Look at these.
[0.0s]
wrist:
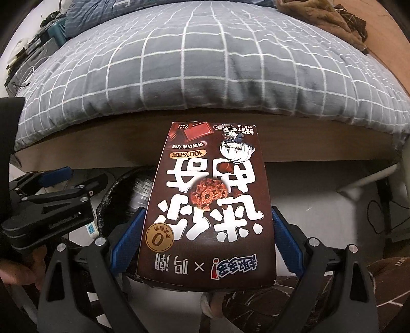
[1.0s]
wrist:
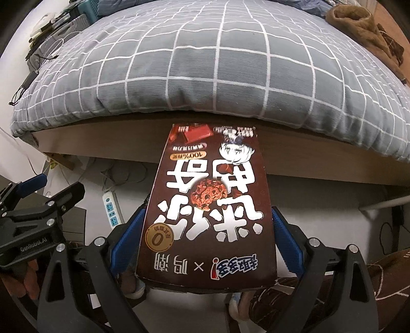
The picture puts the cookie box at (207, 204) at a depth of 0.108 m.
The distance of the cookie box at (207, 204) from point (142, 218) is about 0.049 m.
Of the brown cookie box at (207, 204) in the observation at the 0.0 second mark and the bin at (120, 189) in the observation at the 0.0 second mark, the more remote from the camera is the bin.
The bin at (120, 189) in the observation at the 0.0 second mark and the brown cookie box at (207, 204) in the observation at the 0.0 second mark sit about 0.343 m from each other.
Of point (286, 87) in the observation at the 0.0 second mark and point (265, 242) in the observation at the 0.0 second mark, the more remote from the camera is point (286, 87) in the observation at the 0.0 second mark.
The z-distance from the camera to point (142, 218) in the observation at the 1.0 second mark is 0.104 m.
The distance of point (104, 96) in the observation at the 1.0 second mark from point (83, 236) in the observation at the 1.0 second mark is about 0.720 m.
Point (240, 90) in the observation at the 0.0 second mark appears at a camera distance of 0.165 m.
